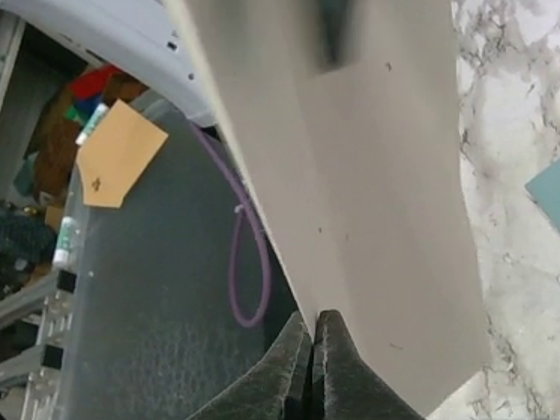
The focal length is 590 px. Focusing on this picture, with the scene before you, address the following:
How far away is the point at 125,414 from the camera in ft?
2.23

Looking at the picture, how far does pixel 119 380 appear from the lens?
0.72 metres

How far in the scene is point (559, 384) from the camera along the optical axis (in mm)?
371

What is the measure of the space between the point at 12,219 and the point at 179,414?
1.73 metres

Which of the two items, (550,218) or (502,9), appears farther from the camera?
(502,9)

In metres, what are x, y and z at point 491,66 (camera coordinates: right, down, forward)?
(0.194, -0.132, 0.529)

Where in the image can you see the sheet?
(340, 150)

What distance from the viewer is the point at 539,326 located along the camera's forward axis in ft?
1.31

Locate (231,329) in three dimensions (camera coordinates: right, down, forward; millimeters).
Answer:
(-49, 124, 615)

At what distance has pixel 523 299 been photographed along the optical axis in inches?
16.32

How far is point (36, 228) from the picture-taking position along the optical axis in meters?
2.18

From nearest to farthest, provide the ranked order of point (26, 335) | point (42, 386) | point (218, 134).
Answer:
1. point (218, 134)
2. point (42, 386)
3. point (26, 335)

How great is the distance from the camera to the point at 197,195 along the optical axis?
769 mm

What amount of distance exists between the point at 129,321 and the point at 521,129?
1.708 feet

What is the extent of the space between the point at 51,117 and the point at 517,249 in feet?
8.85

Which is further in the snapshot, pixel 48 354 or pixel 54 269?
pixel 54 269

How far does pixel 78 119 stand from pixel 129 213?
1.93 metres

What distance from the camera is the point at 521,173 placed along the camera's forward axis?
1.511 feet
